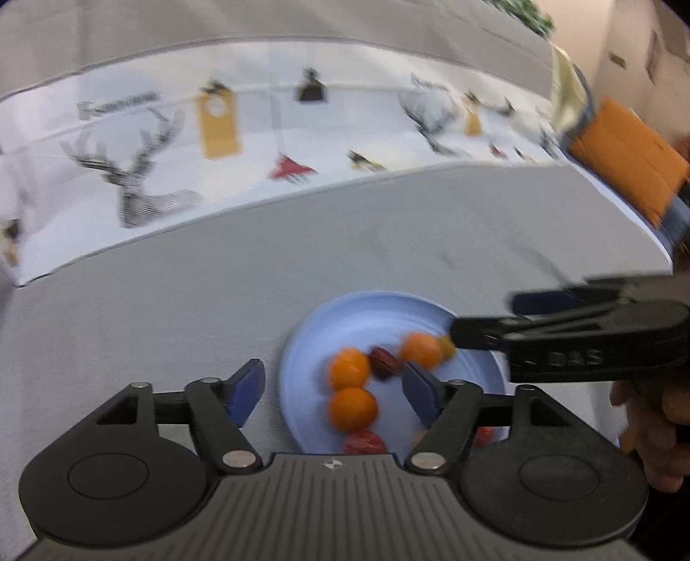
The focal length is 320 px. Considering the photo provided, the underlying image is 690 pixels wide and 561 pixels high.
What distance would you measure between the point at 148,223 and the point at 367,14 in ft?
1.738

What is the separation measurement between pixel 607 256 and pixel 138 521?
74.0 centimetres

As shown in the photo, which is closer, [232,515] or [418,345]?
[232,515]

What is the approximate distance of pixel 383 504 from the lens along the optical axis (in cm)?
4.8

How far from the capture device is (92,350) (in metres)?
0.235

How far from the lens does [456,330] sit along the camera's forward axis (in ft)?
0.601

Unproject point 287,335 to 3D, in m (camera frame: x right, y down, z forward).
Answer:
(-0.044, 0.043, 0.287)

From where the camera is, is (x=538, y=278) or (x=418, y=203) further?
(x=418, y=203)

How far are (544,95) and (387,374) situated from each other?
112.4cm

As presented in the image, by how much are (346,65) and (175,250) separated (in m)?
0.433

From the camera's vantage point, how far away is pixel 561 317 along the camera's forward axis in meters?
0.112

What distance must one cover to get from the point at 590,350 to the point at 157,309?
1.094ft

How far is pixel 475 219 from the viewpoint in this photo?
47.1 cm

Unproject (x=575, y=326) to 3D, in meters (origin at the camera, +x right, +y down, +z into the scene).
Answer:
(0.096, 0.015, 0.101)

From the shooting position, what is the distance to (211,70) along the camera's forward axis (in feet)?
1.257

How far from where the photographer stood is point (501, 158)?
0.731 meters

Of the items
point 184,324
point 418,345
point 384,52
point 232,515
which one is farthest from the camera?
point 384,52

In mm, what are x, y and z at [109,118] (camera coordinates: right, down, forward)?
(-332, -249, 332)

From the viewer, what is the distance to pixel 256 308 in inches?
11.95

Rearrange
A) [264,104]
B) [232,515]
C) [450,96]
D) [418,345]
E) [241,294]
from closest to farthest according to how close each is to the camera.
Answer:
1. [232,515]
2. [418,345]
3. [241,294]
4. [264,104]
5. [450,96]

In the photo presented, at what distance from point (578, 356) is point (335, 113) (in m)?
0.554

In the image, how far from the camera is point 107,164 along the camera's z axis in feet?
1.177
